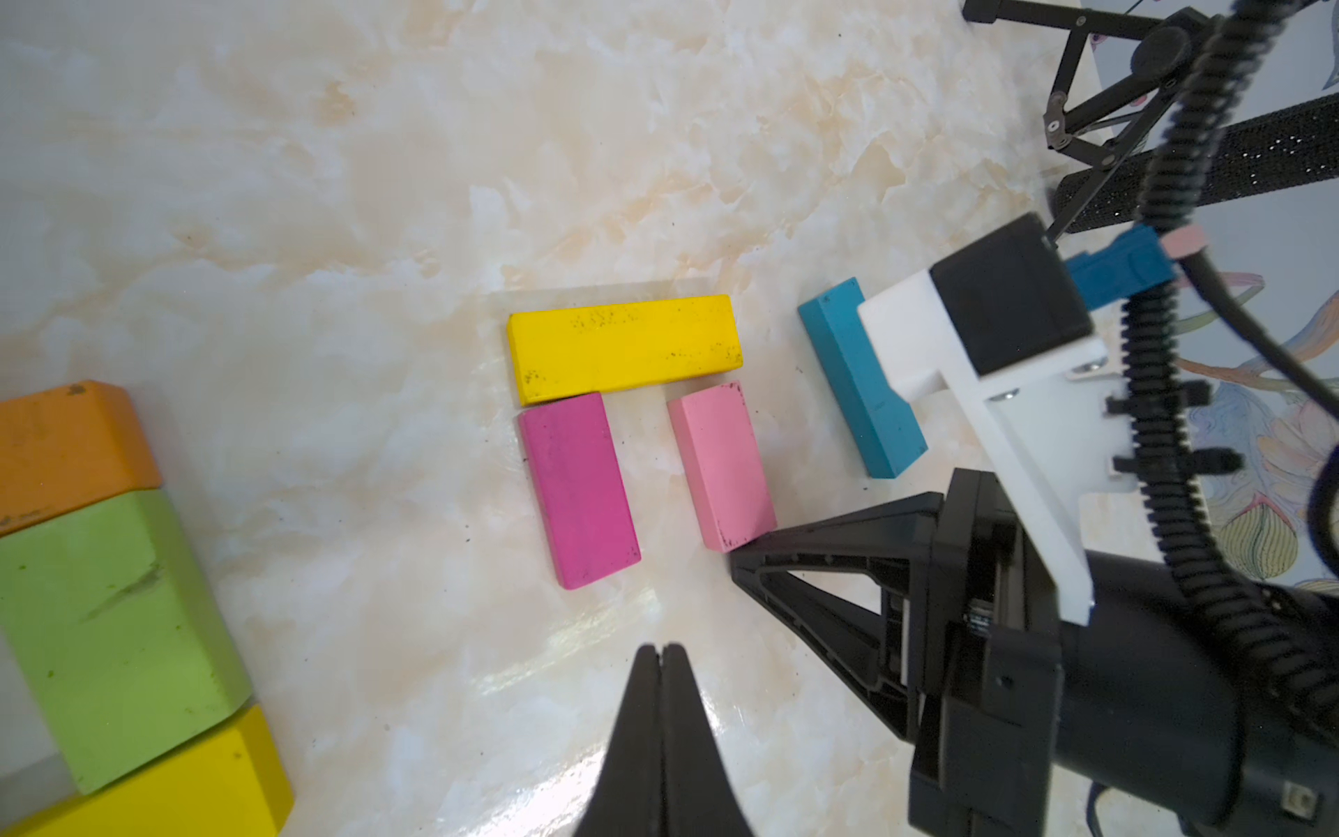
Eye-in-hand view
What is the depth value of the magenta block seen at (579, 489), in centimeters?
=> Approximately 16.2 cm
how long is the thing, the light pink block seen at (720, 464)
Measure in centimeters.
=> Approximately 5.9 cm
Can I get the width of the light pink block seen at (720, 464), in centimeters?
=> Approximately 3.1 cm
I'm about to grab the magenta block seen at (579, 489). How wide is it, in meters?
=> Approximately 0.030 m
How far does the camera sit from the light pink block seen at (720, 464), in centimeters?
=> Approximately 18.5 cm
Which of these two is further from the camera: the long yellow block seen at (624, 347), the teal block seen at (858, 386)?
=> The teal block
